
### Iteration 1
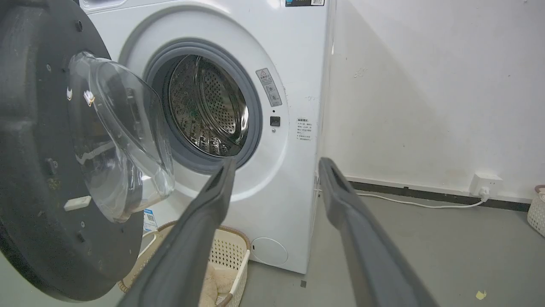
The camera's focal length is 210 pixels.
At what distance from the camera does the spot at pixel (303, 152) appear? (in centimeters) 45.1

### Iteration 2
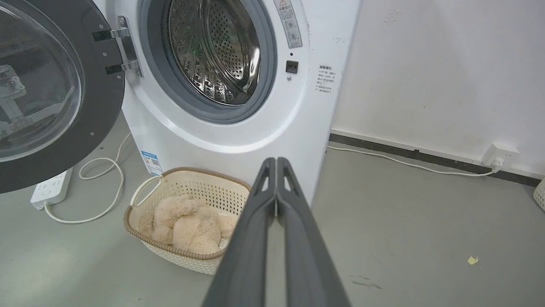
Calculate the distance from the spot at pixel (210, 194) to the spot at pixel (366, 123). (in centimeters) 72.5
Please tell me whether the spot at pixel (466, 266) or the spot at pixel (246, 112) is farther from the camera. spot at pixel (466, 266)
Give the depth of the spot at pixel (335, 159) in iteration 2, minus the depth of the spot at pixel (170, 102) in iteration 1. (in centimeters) 33.0
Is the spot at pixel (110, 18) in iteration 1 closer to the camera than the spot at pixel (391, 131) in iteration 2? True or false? True.
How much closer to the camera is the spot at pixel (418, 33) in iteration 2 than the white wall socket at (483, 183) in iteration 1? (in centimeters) 13.1
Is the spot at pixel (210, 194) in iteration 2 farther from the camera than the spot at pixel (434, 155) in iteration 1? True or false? False.
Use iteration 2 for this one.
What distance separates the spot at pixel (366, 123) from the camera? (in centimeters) 93.5
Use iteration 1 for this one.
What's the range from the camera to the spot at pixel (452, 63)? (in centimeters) 73.3
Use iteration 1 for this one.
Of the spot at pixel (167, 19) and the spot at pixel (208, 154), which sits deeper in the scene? spot at pixel (208, 154)
